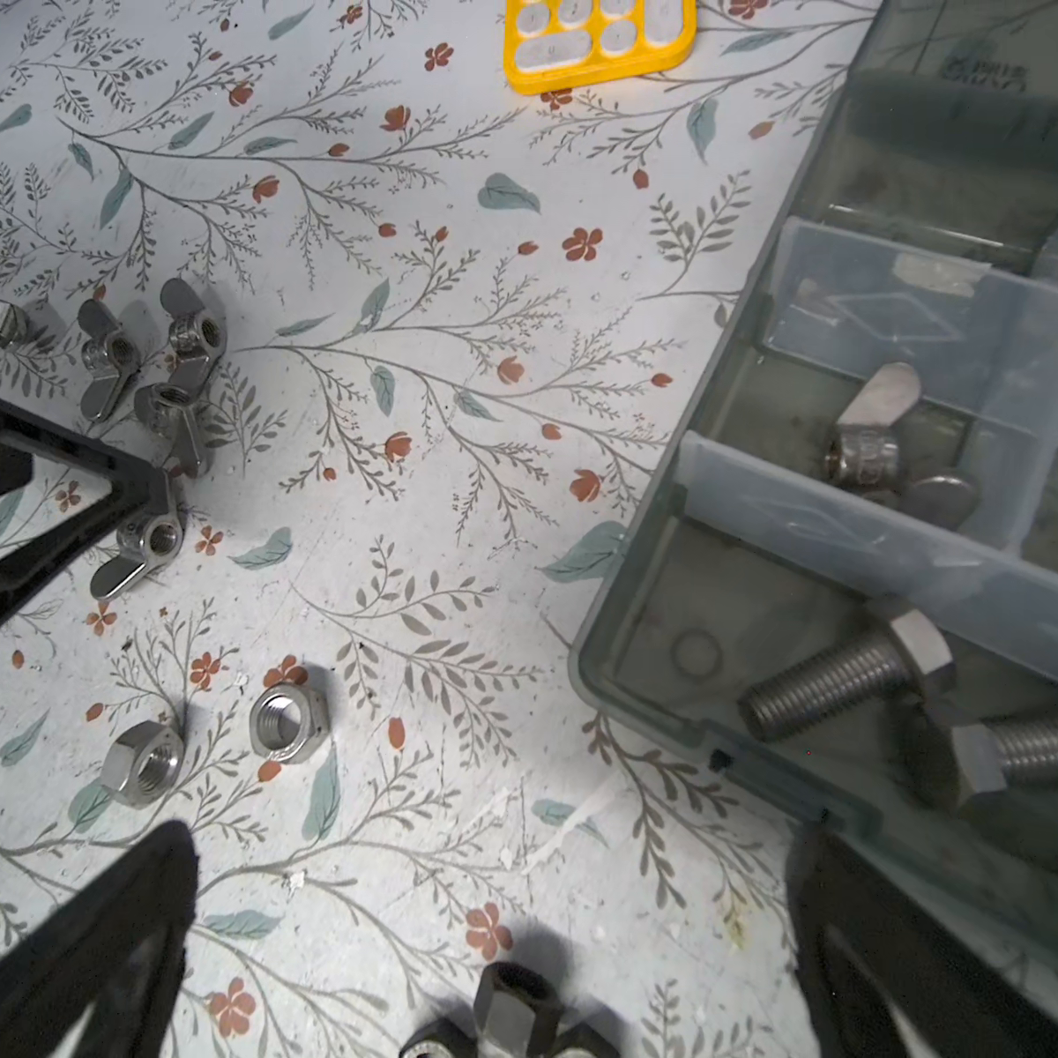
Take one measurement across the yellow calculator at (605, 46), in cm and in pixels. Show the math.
Actual size ≈ 8.4 cm
Edge pixels: (504, 46), (690, 46)
Size in the image = 690 - 504 = 186 px
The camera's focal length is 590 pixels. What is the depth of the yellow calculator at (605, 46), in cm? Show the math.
Distance = focal length * actual size / size in the image = 590 * 8.4 / 186 = 26.6 cm
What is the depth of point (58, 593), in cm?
25.9
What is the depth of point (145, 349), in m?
0.292
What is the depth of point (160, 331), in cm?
29.3
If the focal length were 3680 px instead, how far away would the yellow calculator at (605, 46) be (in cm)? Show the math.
Distance = focal length * actual size / size in the image = 3680 * 8.4 / 186 = 166.2 cm
